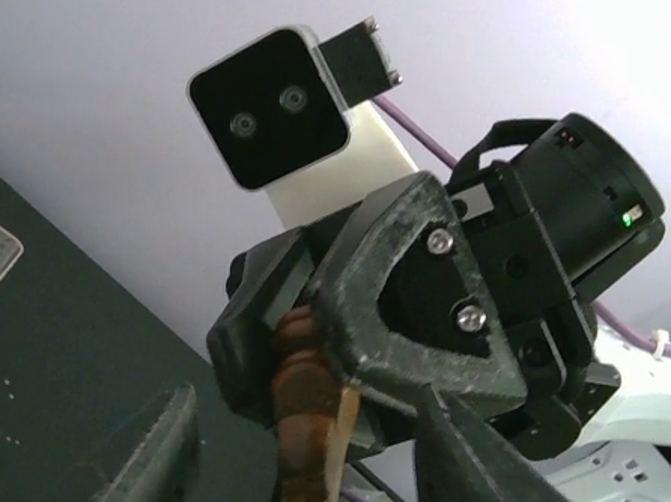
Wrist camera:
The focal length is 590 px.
Query: So how far away from us is pixel (587, 244) in this picture? Report lengths in cm.
Result: around 23.3 cm
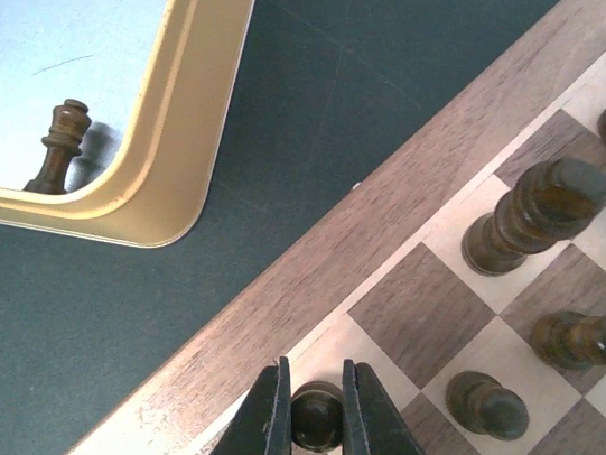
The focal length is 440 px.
Query: So how far away from us is pixel (503, 120) in this picture? Report lengths in cm.
Result: around 13.7 cm
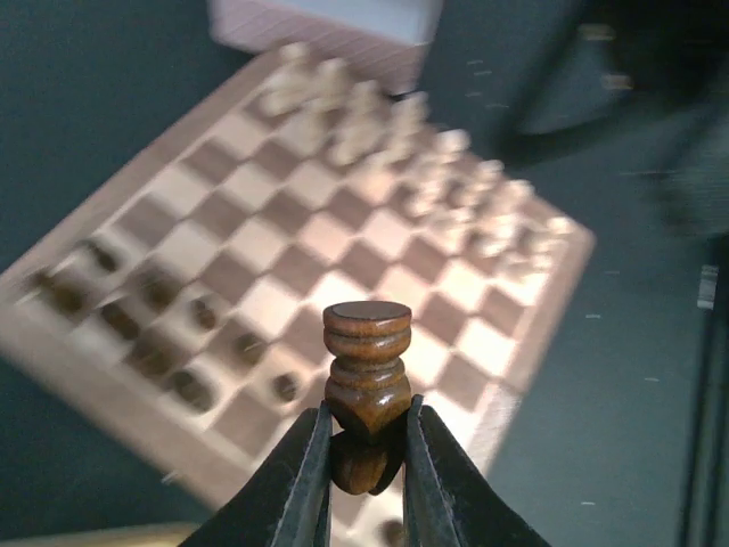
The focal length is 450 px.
Query: So how far away from us is pixel (505, 71) in this picture? Report lengths in cm.
Result: around 42.3 cm
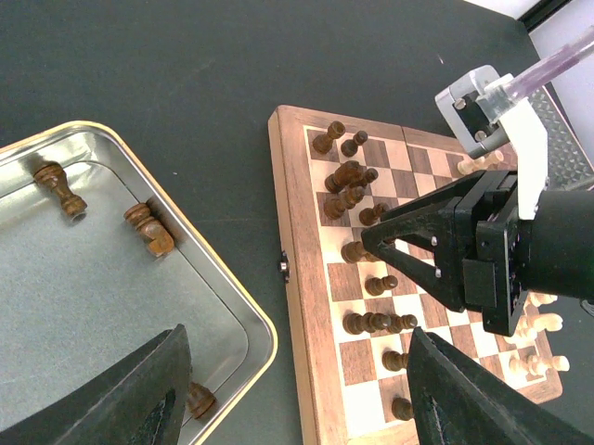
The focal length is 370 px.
Query: So how far away from us is pixel (7, 215) in this picture? Report lengths in cm.
Result: around 22.2 cm
